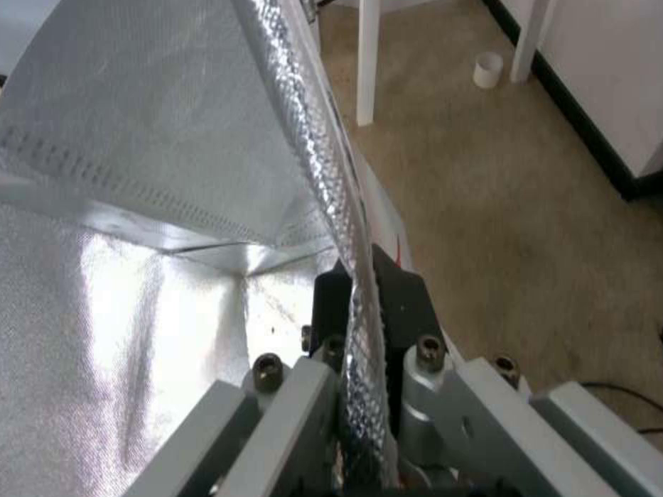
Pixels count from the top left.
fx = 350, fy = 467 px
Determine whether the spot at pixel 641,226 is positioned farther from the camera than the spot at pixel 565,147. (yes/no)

No.

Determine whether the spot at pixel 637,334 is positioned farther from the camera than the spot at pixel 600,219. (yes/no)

No.

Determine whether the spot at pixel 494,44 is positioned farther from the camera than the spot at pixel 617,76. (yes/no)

Yes.

